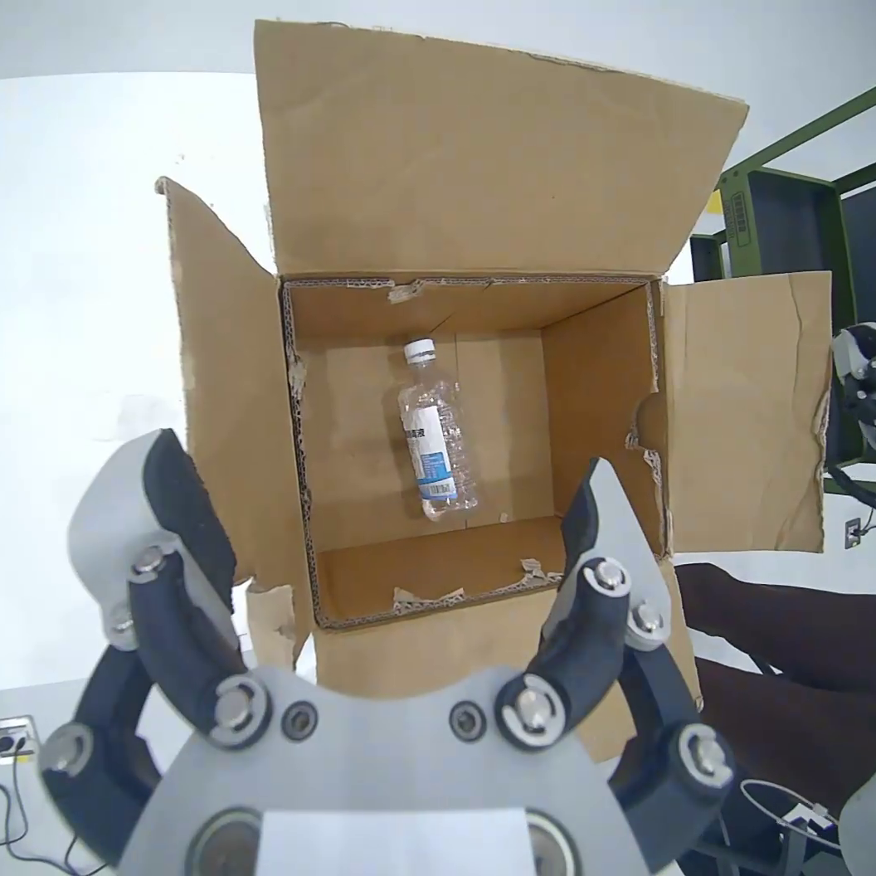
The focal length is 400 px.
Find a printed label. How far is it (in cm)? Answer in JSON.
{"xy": [423, 430], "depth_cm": 38.4}
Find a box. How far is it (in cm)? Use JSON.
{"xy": [504, 205], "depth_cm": 24.6}
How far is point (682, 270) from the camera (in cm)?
51.3
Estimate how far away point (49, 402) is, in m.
0.358
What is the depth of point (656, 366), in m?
0.322
